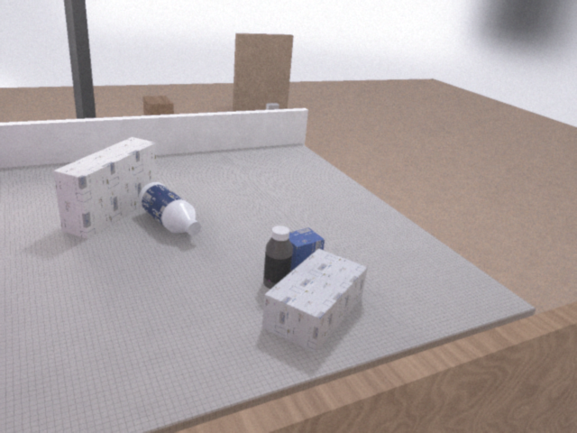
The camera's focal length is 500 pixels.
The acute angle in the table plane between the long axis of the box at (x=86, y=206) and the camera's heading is 18°.
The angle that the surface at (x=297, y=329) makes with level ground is 90°.
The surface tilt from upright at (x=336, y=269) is 90°.
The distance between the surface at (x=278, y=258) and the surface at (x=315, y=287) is 9.9cm.
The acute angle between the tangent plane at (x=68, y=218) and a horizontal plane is 90°.
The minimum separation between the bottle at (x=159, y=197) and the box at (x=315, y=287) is 24.8cm.
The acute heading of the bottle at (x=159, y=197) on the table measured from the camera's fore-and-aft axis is 43°.
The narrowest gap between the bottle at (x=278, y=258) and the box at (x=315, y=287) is 2.6cm.
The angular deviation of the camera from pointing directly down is 63°.
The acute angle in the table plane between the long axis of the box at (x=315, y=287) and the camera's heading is 29°.
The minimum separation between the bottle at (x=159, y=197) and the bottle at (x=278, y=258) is 17.6cm.
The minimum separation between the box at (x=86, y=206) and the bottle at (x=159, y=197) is 2.0cm.
